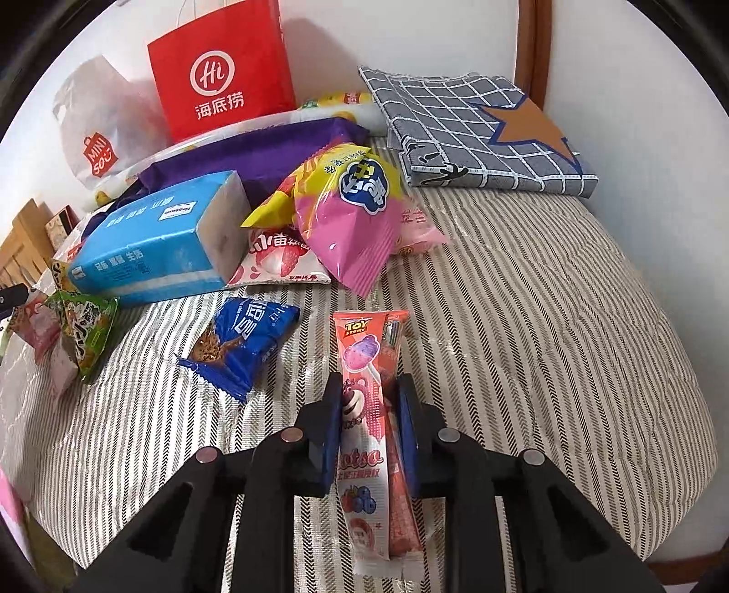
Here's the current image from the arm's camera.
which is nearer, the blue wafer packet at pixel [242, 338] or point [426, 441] I'd say point [426, 441].
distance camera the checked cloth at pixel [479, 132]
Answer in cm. Roughly 28.3 centimeters from the viewpoint.
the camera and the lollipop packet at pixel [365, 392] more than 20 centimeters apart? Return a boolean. false
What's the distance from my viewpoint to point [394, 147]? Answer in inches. Depth: 10.2 inches.
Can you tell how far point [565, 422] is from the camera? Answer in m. 0.111 meters from the camera.
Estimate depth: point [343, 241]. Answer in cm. Close to 13.3 centimeters.
